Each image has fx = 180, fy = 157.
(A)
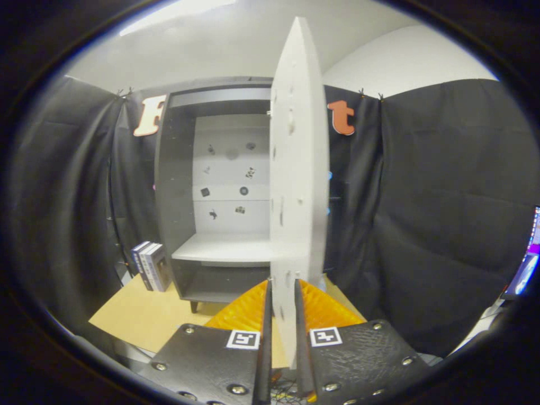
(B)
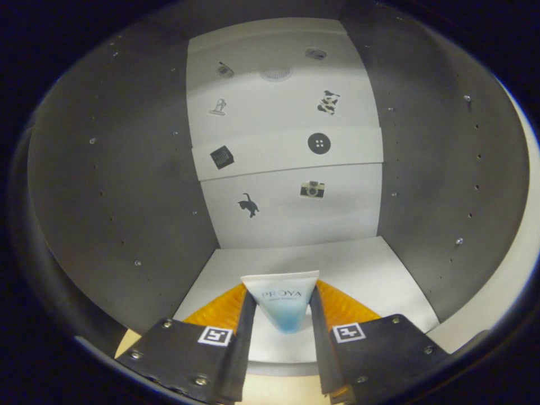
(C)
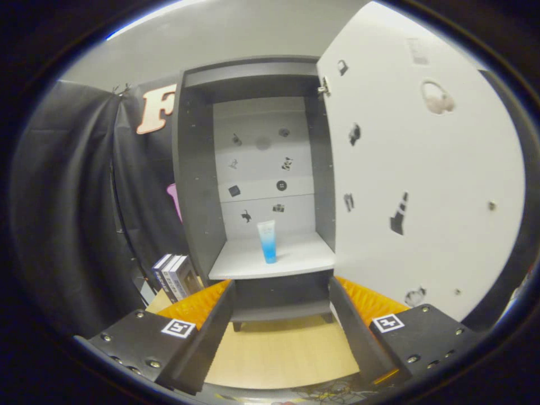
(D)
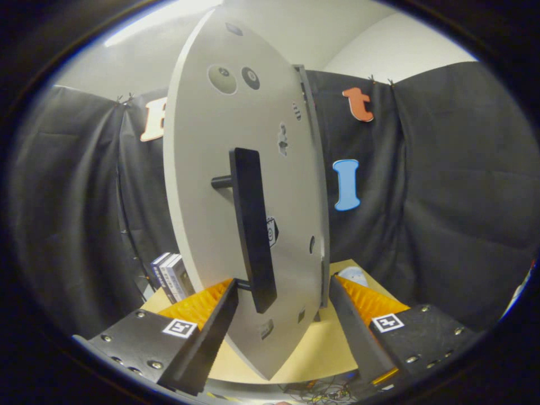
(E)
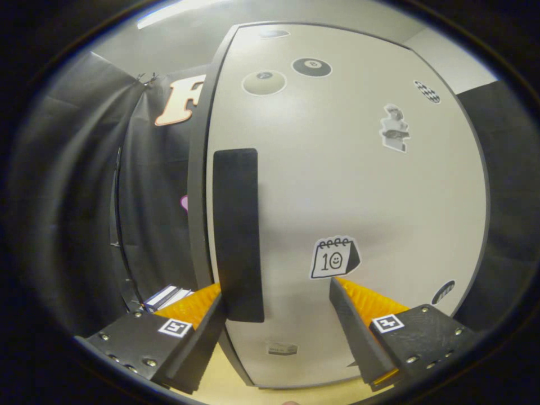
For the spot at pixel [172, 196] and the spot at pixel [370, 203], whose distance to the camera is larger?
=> the spot at pixel [172, 196]
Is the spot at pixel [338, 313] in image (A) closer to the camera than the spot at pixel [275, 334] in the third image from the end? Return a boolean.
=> true
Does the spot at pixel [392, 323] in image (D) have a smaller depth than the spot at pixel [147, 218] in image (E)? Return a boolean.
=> true
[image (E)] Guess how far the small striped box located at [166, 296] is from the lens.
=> about 38.1cm
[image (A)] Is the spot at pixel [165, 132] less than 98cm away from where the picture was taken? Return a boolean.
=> true
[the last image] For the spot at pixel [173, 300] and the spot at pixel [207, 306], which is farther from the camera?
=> the spot at pixel [173, 300]
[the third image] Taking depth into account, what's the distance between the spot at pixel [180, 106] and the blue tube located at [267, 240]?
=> about 43.3cm
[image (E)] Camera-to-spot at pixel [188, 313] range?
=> about 8.3cm
